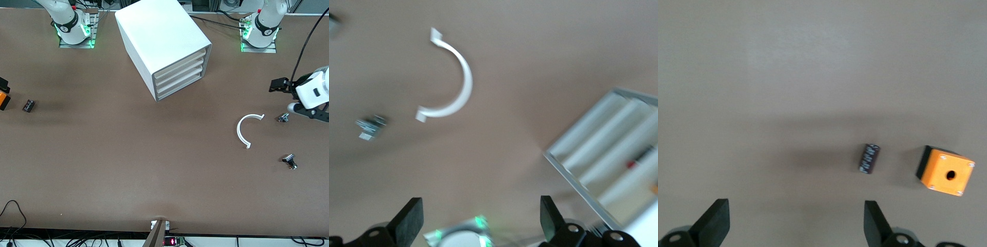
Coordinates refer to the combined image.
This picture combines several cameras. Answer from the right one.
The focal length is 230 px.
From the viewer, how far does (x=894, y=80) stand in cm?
48.7

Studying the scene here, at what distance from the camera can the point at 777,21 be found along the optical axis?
457 millimetres

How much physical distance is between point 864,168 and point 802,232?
8.86 inches

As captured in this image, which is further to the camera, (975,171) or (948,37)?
(975,171)

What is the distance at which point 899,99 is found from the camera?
0.50 meters

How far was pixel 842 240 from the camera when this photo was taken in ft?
1.84

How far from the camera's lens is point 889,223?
1.822 ft

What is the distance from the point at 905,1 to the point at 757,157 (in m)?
0.45

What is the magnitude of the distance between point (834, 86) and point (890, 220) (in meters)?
0.35

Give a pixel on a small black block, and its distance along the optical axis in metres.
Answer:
(869, 158), 0.493 metres

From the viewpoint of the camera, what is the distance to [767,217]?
54.4cm

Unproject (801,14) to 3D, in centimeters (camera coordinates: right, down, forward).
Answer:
(-4.2, -21.9, 45.6)

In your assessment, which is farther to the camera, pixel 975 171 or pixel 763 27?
pixel 975 171

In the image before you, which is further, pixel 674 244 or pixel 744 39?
pixel 744 39

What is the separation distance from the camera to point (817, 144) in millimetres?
511

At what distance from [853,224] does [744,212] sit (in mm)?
263

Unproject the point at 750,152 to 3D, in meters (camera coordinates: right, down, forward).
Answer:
(-0.163, 0.065, 0.510)

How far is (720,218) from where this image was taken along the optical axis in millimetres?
135
